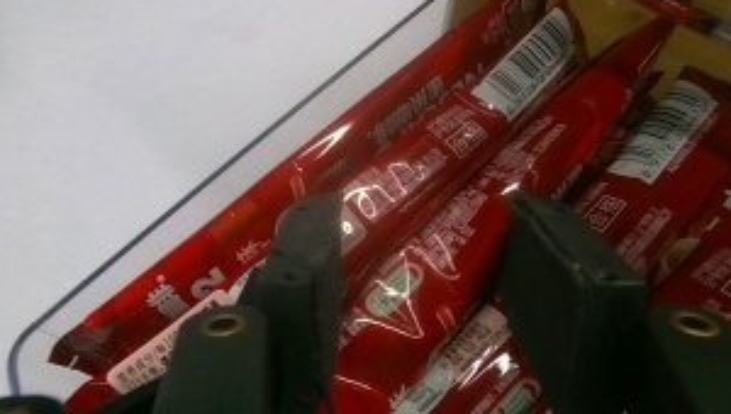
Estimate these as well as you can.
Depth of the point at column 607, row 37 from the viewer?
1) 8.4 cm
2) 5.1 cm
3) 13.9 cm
3) 13.9 cm

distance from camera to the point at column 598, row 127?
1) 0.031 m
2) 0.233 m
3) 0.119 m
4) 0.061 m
3) 0.119 m

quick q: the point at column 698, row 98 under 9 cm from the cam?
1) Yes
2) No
2) No

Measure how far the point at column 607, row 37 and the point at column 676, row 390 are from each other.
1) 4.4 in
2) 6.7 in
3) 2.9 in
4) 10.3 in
1) 4.4 in

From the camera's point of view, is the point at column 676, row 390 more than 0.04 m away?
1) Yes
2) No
1) Yes

